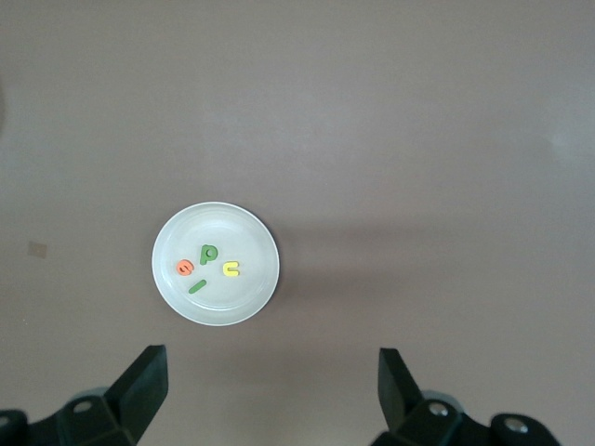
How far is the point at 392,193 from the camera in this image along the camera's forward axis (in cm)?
56.8

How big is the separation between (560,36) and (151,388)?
0.690m

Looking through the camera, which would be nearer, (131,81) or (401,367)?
(401,367)

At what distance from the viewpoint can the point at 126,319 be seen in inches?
23.59

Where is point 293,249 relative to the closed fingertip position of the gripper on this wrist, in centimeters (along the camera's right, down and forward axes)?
(0.0, -1.9, 41.7)

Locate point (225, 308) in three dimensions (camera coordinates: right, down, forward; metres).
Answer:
(-0.121, 0.136, 0.585)

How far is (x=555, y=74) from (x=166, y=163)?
0.611m

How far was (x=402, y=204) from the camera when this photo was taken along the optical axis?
1.869 feet

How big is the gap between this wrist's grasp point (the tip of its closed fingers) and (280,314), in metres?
0.441

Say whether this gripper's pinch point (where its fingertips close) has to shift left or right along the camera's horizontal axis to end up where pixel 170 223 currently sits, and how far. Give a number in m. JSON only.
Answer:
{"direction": "left", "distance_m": 0.188}

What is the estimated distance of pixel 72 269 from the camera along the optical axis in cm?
58.8

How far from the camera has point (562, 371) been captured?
1.976 ft

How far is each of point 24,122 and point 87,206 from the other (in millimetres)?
160

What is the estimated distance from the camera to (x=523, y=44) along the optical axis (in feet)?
1.757

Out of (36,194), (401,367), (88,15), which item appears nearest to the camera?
(401,367)

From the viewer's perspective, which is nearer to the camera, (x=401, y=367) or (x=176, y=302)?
(x=401, y=367)

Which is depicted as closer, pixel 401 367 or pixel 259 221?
pixel 401 367

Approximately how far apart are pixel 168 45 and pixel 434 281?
55.6 cm

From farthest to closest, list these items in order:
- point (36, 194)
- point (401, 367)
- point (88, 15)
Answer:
point (36, 194), point (88, 15), point (401, 367)

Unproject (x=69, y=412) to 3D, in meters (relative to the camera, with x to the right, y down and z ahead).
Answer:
(-0.066, 0.054, 0.103)

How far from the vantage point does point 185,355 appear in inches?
23.87

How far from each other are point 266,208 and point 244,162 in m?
0.080

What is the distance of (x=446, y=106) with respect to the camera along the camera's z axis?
54.9 centimetres

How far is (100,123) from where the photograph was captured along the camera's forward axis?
0.555m

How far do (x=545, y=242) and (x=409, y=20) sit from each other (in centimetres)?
40.8

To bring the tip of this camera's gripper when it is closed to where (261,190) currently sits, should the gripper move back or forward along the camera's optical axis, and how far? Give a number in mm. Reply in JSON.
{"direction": "forward", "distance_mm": 405}

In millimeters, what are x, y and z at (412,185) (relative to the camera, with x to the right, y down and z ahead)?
(177, -62, 565)
